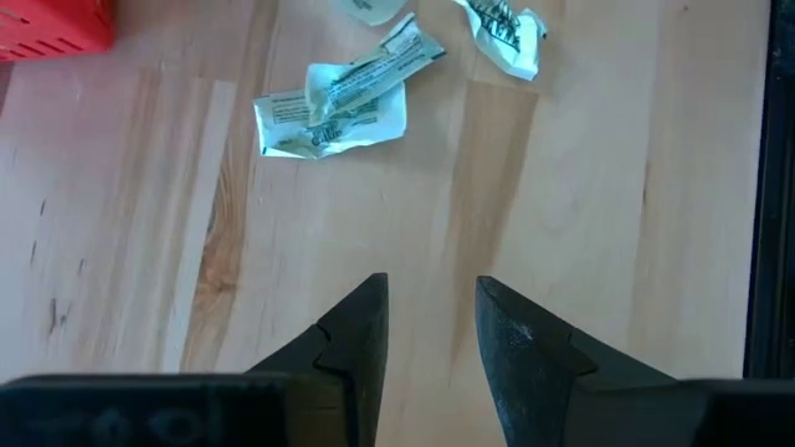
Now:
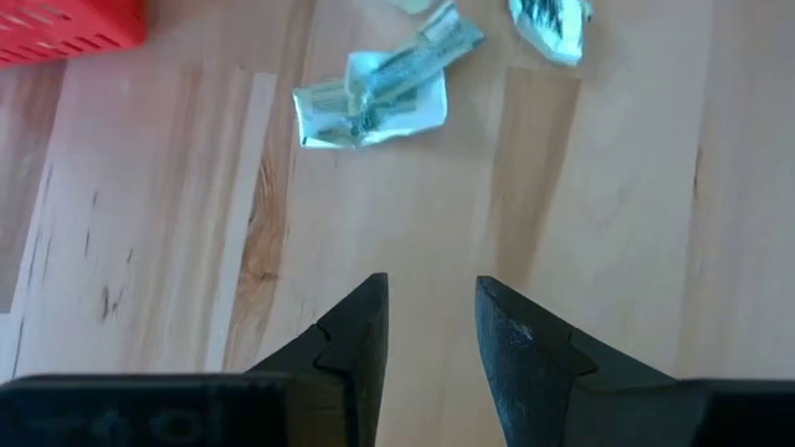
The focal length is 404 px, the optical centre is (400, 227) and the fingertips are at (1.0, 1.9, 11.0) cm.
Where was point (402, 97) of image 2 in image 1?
[364, 108]
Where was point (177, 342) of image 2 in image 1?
[129, 356]
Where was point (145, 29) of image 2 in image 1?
[112, 33]
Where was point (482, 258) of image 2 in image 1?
[443, 267]
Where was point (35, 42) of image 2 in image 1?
out of view
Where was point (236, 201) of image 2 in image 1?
[194, 212]
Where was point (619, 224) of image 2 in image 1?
[573, 233]
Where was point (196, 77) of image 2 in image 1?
[155, 85]
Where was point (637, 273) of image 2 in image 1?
[591, 280]
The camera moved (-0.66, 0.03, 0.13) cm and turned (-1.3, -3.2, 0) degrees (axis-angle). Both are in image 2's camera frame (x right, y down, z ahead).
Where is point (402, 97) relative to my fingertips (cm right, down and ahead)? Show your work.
Match in image 1: (364, 108)
Lens distortion: small
With the camera's turn undone = (364, 108) rotated by (1.3, 3.2, 0) degrees = (386, 98)
Disparity in x = 386 - 402 = -16 px
Pixels from centre = 386 - 400 = -14 px
Depth = (focal length * move right - pixels from centre * move ahead) / disparity = (404 * (-0.66) - (-14) * 0.13) / (-16) = (-266.64 - (-1.82)) / (-16) = -264.82 / (-16) = 16.6 cm
Right of the camera = (x - centre x) * depth / focal length = (402 - 400) * 16.6 / 404 = 0.1 cm
Down from the camera = (y - centre y) * depth / focal length = (97 - 227) * 16.6 / 404 = -5.3 cm
Offset = (right, down, depth) - fingertips = (0.1, -5.3, 16.6) - (1.0, 1.9, 11.0) = (-0.9, -7.2, 5.6) cm
If I closed now, would that point be between the fingertips? no
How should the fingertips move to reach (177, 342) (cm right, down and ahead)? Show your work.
Match in image 1: (129, 356)
Lens distortion: small
With the camera's turn undone = (129, 356) rotated by (1.3, 3.2, 0) degrees = (162, 342)
Disparity in x = 162 - 177 = -15 px
Pixels from centre = 162 - 400 = -238 px
Depth = (focal length * move right - pixels from centre * move ahead) / disparity = (404 * (-0.66) - (-238) * 0.13) / (-15) = (-266.64 - (-30.94)) / (-15) = -235.7 / (-15) = 15.7 cm
Right of the camera = (x - centre x) * depth / focal length = (177 - 400) * 15.7 / 404 = -8.7 cm
Down from the camera = (y - centre y) * depth / focal length = (342 - 227) * 15.7 / 404 = 4.5 cm
Offset = (right, down, depth) - fingertips = (-8.7, 4.5, 15.7) - (1.0, 1.9, 11.0) = (-9.7, 2.6, 4.7) cm
If I closed now, would that point be between the fingertips? no
